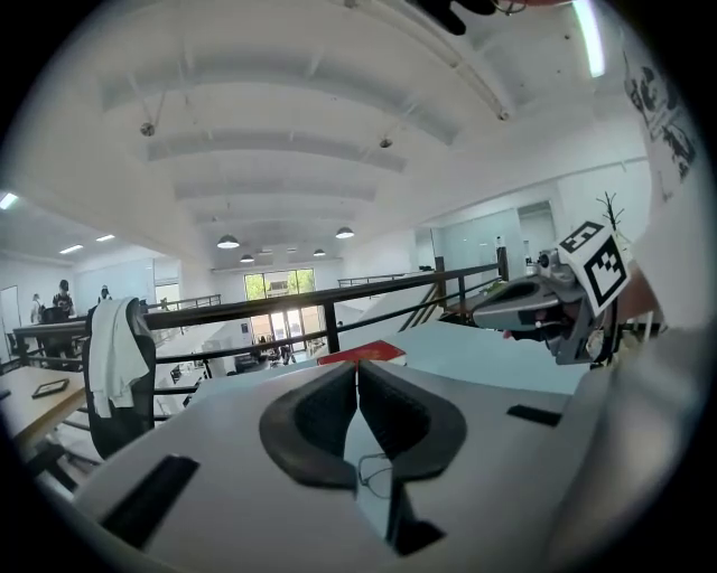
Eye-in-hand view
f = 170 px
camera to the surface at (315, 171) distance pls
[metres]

It's 3.61m away.

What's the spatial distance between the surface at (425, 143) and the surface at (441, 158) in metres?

Just about 0.54m.

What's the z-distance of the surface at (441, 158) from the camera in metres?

The surface at (441, 158) sits about 3.17m away.

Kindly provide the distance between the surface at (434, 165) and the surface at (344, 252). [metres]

Best guess: 3.94m.

